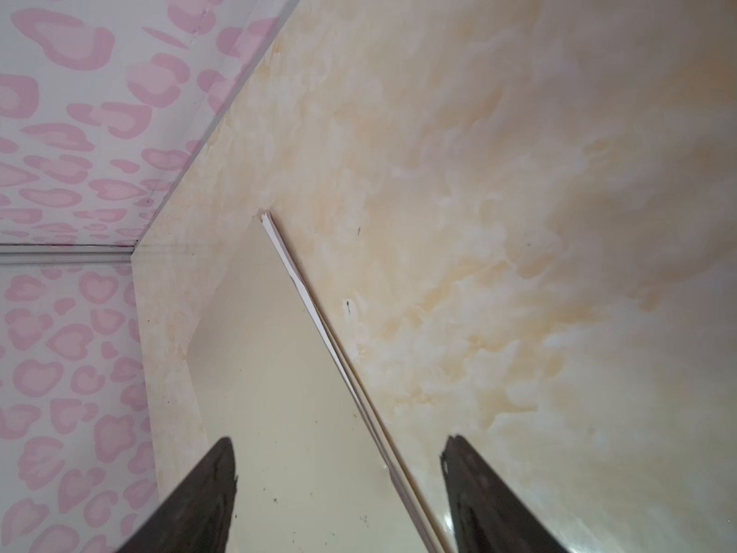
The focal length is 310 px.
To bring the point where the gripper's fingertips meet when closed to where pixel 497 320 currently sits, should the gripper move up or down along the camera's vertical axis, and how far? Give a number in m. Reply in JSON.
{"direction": "up", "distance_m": 0.032}

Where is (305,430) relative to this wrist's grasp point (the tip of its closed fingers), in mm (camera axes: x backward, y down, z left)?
(-150, 65, 41)

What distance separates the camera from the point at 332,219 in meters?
0.21

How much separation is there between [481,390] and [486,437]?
0.068 ft

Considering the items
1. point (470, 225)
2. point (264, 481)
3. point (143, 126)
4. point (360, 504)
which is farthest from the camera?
point (143, 126)

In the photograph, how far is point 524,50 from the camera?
13.5 centimetres

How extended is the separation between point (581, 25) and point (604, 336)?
10.8 cm

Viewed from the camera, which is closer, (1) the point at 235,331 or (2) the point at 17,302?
(1) the point at 235,331

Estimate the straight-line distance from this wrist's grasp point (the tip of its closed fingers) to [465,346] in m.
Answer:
0.09

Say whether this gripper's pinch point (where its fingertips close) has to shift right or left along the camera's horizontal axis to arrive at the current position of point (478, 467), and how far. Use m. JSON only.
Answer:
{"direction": "right", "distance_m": 0.038}

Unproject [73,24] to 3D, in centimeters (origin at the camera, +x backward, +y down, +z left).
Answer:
(-22.8, -19.2, 23.9)

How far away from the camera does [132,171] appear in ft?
1.38

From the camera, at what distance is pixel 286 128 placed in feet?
0.80

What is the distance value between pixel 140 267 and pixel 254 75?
504mm

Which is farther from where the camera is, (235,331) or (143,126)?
(143,126)

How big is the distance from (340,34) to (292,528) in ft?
1.18

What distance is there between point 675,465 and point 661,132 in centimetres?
10.4

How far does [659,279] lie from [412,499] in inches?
6.19

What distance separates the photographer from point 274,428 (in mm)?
273

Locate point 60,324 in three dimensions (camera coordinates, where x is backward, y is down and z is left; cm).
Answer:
(-58.7, 9.4, 64.9)

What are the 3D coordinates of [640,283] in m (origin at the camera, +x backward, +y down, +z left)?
(-0.117, 0.002, -0.093)

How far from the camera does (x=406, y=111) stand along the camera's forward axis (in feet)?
0.56

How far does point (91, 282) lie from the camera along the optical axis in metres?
0.64

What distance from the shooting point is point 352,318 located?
0.21 meters

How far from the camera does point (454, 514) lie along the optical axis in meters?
0.09

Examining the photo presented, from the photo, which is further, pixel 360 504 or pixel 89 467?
pixel 89 467

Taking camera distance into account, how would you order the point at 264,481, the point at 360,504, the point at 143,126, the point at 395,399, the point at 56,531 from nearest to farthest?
the point at 395,399 → the point at 360,504 → the point at 264,481 → the point at 143,126 → the point at 56,531
